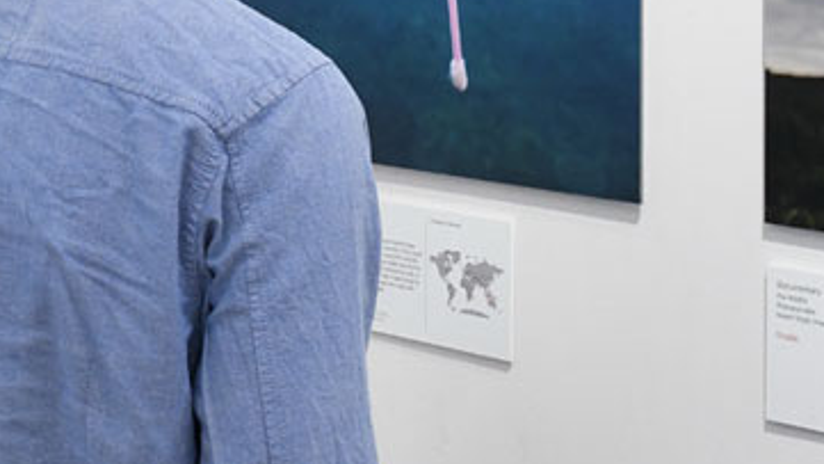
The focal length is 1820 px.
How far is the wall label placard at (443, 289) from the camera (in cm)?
256.2
